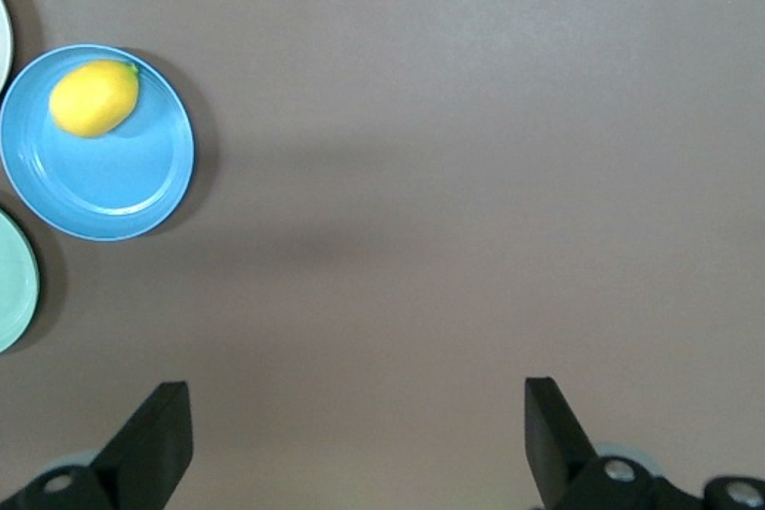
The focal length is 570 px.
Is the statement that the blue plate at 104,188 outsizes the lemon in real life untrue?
no

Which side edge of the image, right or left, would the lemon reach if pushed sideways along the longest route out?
right

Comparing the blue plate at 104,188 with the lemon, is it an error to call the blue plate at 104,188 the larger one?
no

